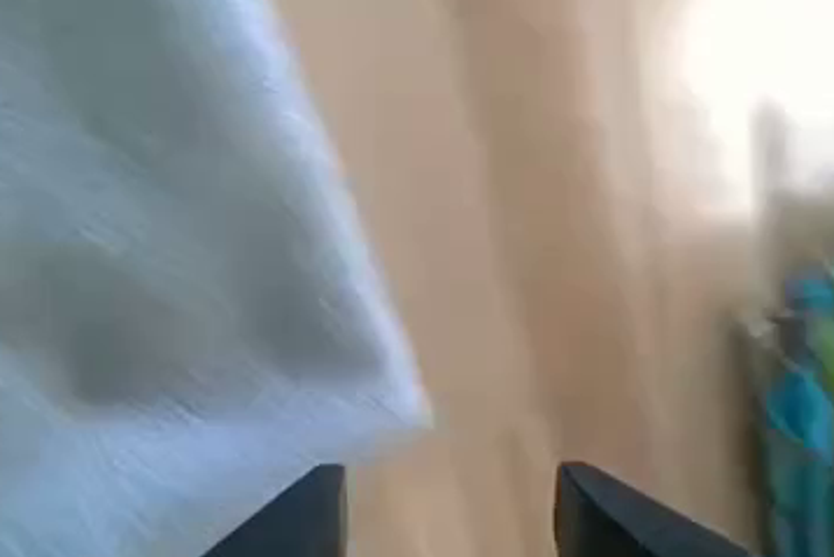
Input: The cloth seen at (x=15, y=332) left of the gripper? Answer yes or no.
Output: yes
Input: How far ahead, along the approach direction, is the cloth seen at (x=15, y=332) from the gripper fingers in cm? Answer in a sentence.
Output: The remaining forward travel before the fingers are even with the cloth seen at (x=15, y=332) is 3.0 centimetres.
